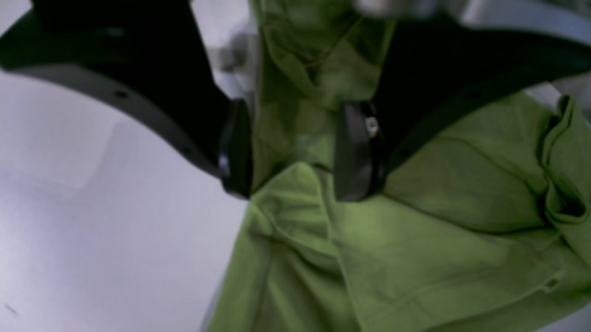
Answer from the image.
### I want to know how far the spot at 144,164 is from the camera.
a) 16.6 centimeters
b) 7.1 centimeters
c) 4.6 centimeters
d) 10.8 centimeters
d)

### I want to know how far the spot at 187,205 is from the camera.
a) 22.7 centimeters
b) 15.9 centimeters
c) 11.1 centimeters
c)

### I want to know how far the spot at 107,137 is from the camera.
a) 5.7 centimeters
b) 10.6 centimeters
b)

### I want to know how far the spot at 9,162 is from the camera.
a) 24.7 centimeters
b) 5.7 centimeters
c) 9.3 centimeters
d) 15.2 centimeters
c)

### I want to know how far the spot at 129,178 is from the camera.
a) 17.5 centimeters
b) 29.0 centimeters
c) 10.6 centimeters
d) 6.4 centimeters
c)

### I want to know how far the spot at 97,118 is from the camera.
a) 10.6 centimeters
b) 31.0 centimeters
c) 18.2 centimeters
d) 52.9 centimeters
a)

